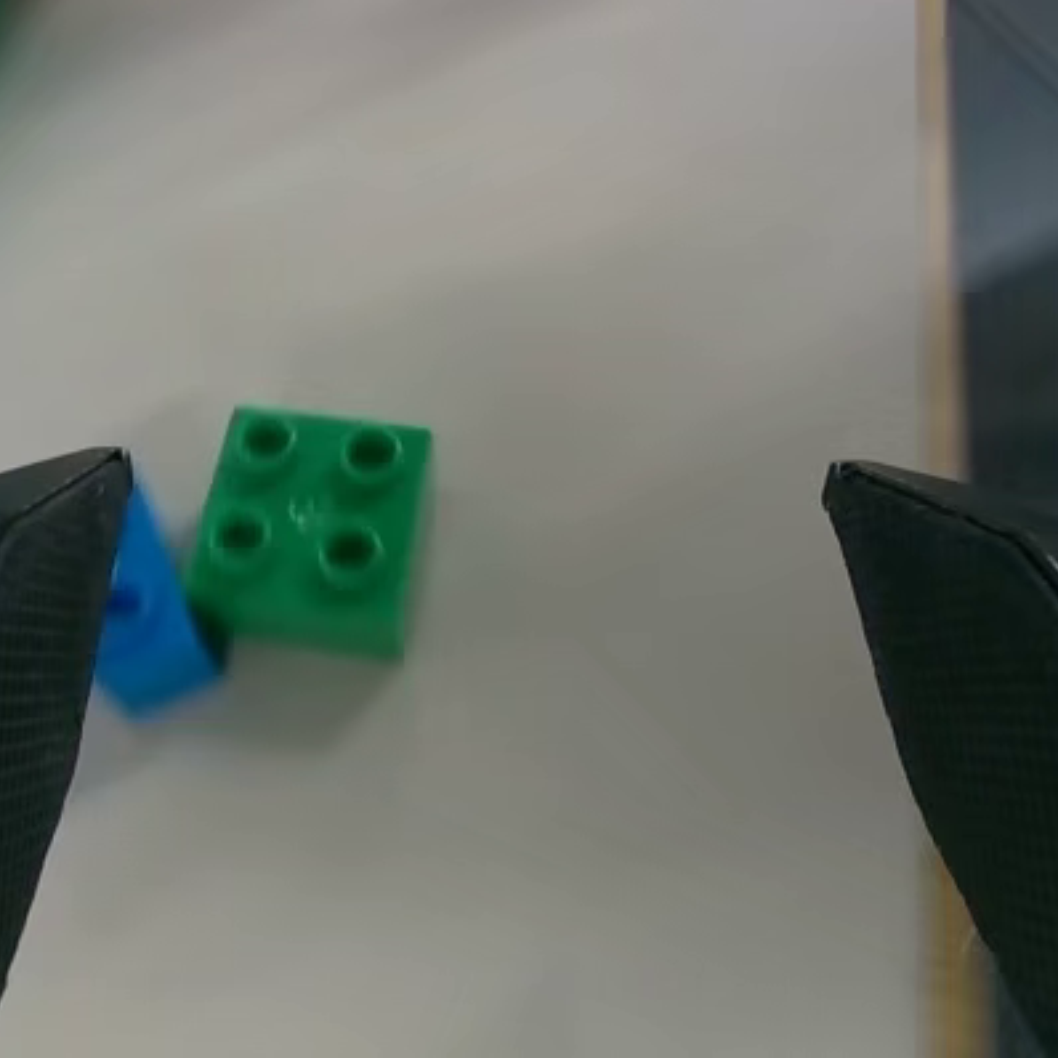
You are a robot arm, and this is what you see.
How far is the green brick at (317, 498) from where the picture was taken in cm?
16.3
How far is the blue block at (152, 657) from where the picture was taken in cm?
15.0
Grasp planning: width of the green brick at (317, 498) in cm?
3.3
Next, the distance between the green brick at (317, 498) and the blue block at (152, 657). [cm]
3.4
